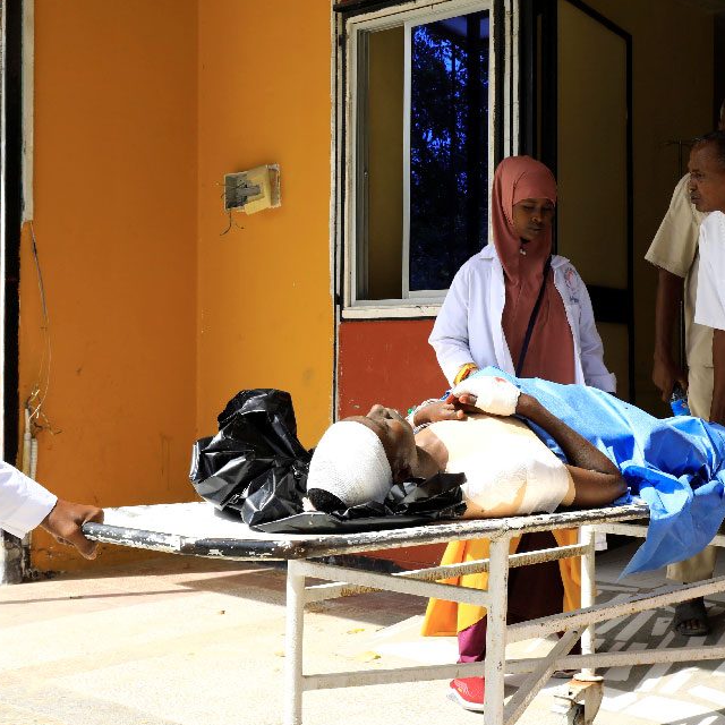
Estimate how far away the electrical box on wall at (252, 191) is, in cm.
646.1
